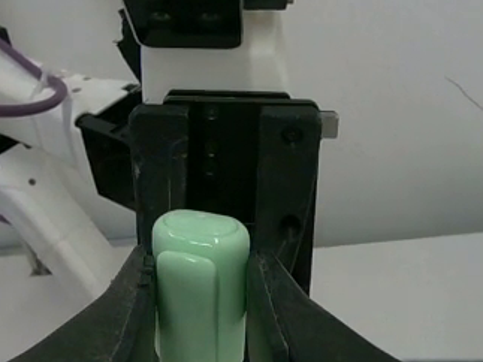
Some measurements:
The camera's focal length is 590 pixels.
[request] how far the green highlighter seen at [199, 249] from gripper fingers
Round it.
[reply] Approx. 2 centimetres.
